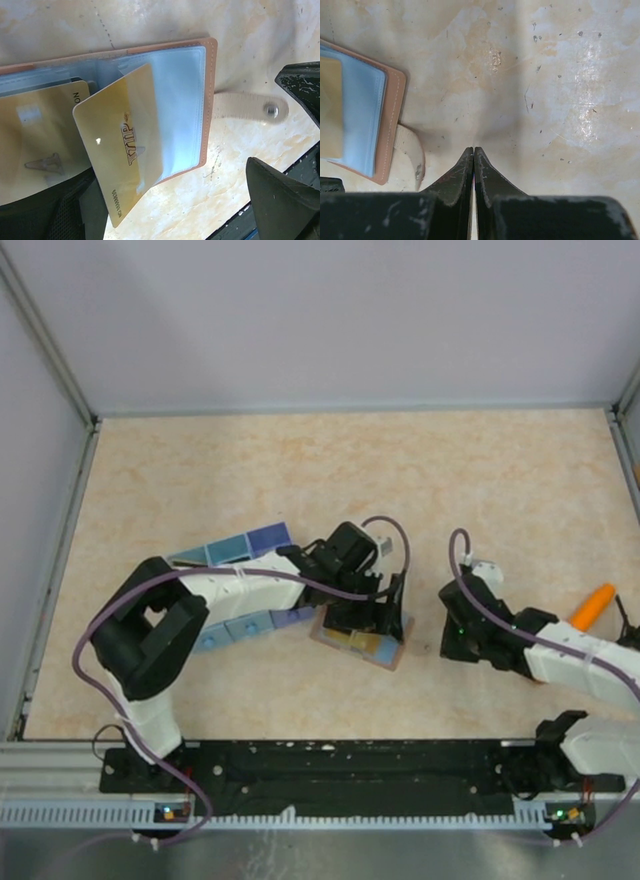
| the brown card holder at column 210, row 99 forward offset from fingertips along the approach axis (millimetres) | 50 |
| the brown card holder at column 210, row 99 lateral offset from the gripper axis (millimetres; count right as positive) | 22 |
